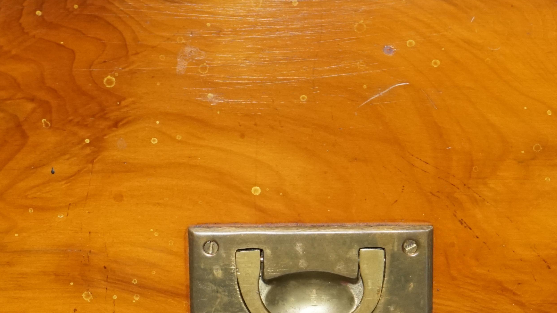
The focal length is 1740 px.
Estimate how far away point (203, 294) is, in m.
0.678
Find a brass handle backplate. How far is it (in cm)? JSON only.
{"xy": [311, 296], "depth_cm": 69.0}
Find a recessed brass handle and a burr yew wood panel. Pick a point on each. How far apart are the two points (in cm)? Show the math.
Recessed brass handle: pixel (311, 297), depth ≈ 69.0 cm
Burr yew wood panel: pixel (309, 110), depth ≈ 66.6 cm
Difference across the image ≈ 7.1 cm
Depth difference = 69.0 - 66.6 = 2.4 cm
Straight-line distance = sqrt(difference across the image^2 + depth difference^2) = sqrt(7.1^2 + 2.4^2) = 7.5 cm
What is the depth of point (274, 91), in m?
0.665
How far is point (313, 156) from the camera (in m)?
0.670
